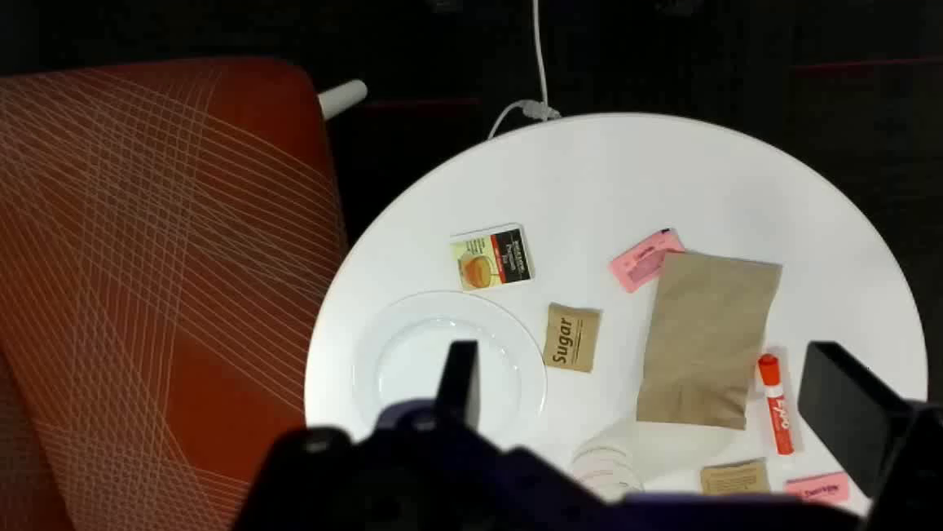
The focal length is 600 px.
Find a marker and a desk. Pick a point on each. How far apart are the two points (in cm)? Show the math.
Marker: pixel (775, 404), depth ≈ 56.5 cm
Desk: pixel (603, 184), depth ≈ 51.0 cm
Gap in the image plane ≈ 26.0 cm
Depth gap = 56.5 - 51.0 = 5.5 cm
Distance = √(gap in the image plane² + depth gap²) = √(26.0² + 5.5²) = 26.6 cm
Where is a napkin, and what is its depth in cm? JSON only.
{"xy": [710, 334], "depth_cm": 54.5}
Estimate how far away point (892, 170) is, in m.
1.233
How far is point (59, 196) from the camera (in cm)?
80.8
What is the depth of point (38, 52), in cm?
123.7
